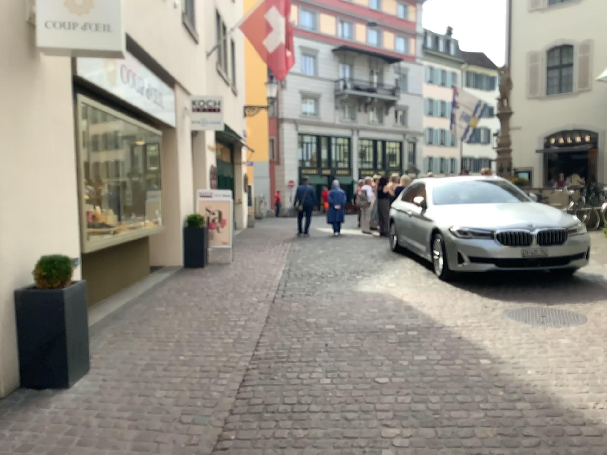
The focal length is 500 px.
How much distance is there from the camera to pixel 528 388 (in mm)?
3164

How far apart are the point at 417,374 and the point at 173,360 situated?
192cm

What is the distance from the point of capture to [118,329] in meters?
4.86

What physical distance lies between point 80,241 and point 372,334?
288 centimetres

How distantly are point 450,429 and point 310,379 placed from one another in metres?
1.10

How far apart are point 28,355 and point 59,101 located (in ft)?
6.68

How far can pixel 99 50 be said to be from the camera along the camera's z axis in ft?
13.0

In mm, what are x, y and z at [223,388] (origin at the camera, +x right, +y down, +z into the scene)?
(-522, 1112, 3459)

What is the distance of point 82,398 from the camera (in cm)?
330

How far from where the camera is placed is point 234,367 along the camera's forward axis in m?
3.85

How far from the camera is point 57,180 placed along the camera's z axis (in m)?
4.11

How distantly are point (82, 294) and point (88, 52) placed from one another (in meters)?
1.92

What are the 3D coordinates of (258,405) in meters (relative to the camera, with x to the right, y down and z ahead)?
(-0.25, 1.13, 3.18)

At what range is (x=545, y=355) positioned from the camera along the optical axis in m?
3.70

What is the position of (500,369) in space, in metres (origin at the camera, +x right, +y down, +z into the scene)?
(1.41, 0.99, 3.50)

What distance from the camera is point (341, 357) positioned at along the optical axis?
392 centimetres

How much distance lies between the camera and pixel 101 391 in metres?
3.42
